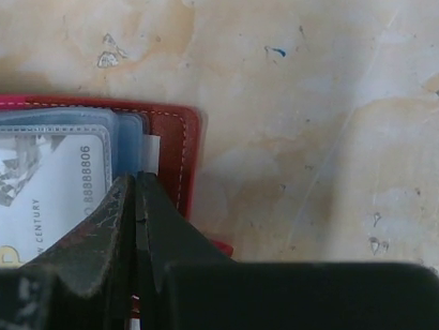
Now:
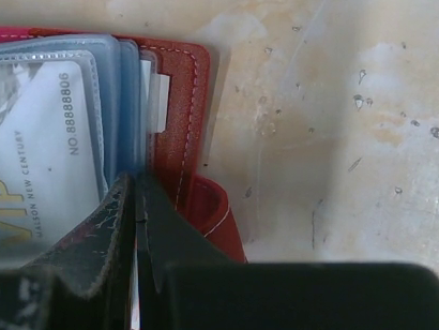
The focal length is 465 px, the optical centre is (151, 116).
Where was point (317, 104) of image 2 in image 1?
[332, 244]
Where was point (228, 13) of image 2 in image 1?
[240, 148]
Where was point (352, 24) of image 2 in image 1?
[365, 167]
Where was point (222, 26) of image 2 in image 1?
[235, 161]
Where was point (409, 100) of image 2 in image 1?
[426, 246]
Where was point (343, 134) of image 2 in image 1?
hidden
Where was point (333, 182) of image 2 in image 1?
hidden
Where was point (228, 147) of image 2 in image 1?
hidden
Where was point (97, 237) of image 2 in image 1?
on the gripper
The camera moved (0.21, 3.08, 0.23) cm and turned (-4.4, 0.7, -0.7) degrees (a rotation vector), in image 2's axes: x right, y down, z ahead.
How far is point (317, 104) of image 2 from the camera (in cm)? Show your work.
Same point in image 1: (332, 244)
Lens distortion: small
Without the rotation = (332, 244) rotated by (4.4, -0.7, 0.7) degrees = (321, 208)
Parallax in y = 208 - 104 = 104 px
Pixels from centre = 208 - 116 = 92 px
Depth = (focal length * move down - pixels from centre * move ahead) / parallax = (465 * 3.08 - 92 * 0.23) / 104 = (1432.2 - 21.16) / 104 = 1411.04 / 104 = 13.6 cm
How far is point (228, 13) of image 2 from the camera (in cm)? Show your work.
Same point in image 1: (240, 148)
Lens distortion: small
Without the rotation = (240, 148) rotated by (4.4, -0.7, 0.7) degrees = (234, 113)
Parallax in y = 113 - 13 = 100 px
Pixels from centre = 113 - 116 = -3 px
Depth = (focal length * move down - pixels from centre * move ahead) / parallax = (465 * 3.08 - (-3) * 0.23) / 100 = (1432.2 - (-0.69)) / 100 = 1432.89 / 100 = 14.3 cm
